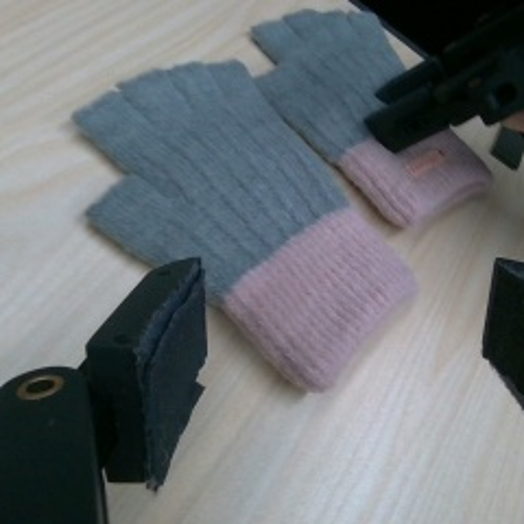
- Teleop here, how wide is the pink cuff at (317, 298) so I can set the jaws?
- 5 cm.
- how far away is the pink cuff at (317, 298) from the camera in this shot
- 19 cm.
